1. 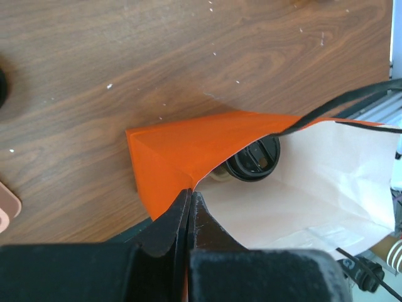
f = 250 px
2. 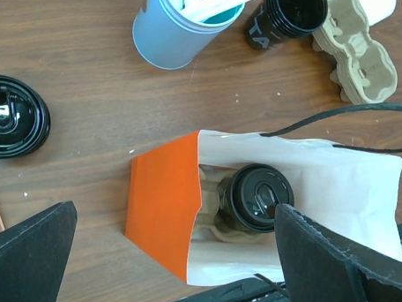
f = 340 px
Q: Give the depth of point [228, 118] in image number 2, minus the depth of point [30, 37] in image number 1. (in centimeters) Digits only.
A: 27
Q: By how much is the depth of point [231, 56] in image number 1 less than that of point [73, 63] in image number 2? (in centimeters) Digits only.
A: 7
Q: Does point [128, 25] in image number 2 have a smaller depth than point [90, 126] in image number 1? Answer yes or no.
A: No
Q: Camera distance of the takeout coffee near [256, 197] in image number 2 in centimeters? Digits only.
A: 43
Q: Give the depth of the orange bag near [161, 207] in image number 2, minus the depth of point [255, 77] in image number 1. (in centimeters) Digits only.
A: -13
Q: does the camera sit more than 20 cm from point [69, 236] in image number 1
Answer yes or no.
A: Yes
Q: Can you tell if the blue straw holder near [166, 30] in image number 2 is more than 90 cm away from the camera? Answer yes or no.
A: No
